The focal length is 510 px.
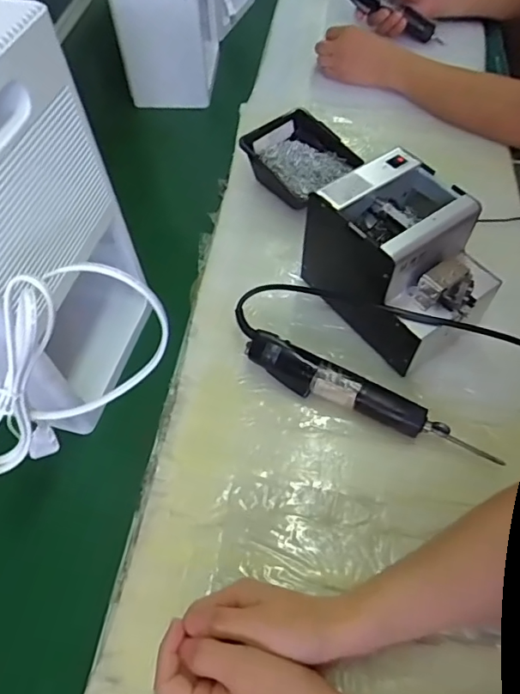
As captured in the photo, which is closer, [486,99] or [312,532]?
[312,532]

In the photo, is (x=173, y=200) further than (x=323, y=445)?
Yes

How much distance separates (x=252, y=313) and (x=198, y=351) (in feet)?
0.261

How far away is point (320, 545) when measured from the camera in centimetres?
47.8

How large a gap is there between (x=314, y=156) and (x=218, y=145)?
0.325 m

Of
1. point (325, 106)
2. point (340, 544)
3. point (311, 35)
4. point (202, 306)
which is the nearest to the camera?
point (340, 544)

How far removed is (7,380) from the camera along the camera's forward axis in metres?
0.371

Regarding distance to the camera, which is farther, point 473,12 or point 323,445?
point 473,12

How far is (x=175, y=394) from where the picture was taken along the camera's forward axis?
571 mm

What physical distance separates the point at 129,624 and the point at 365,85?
837mm

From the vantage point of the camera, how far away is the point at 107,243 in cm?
55.6

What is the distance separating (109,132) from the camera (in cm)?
88.2

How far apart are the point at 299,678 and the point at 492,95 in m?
0.781

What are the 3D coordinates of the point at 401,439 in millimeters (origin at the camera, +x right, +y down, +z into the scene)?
(144, 94, 526)

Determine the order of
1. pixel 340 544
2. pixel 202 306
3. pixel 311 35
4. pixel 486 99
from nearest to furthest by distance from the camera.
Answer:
1. pixel 340 544
2. pixel 202 306
3. pixel 486 99
4. pixel 311 35

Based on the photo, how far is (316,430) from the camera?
538 mm

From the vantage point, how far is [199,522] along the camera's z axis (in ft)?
1.597

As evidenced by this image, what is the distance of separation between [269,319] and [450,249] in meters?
0.212

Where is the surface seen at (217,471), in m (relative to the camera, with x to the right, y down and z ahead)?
(-0.043, 0.125, 0.516)

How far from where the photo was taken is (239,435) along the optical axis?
537 mm

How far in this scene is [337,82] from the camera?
2.842 feet

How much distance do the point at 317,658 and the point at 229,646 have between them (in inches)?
2.52

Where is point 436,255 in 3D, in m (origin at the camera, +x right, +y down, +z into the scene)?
(0.178, -0.092, 0.517)
